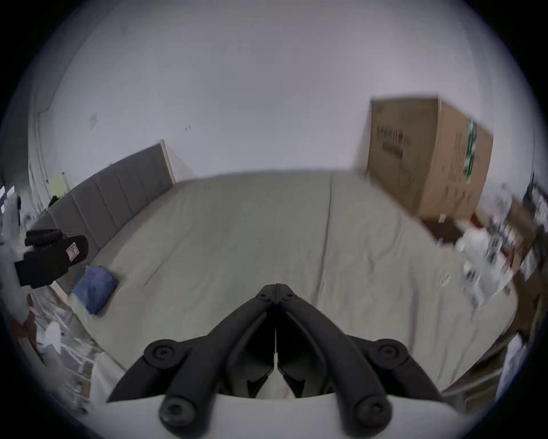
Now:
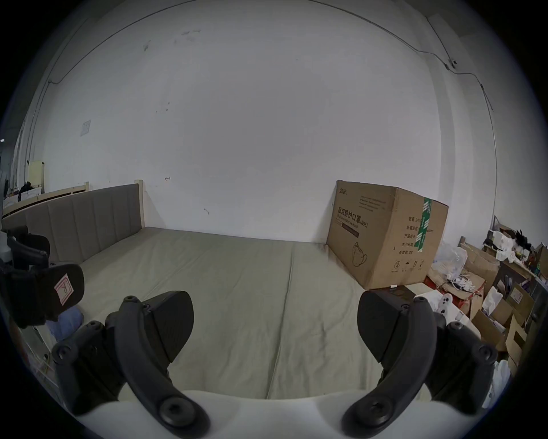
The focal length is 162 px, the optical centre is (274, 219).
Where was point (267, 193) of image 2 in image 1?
[295, 120]
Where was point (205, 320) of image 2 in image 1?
[240, 255]
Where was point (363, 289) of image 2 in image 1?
[412, 216]
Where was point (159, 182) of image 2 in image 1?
[179, 136]
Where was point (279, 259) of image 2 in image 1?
[318, 186]
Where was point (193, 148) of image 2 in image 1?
[206, 92]
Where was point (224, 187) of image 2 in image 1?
[247, 121]
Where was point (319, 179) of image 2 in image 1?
[351, 99]
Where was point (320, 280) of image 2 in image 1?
[364, 205]
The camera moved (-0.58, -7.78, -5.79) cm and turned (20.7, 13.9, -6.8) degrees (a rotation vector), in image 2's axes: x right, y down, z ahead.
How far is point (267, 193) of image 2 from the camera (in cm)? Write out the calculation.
In image 1: (295, 120)
Lens distortion: too large to triangulate
Estimated depth ≈ 111.6 cm
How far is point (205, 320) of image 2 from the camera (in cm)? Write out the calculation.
In image 1: (240, 255)
Lens distortion: too large to triangulate
Estimated depth ≈ 42.0 cm
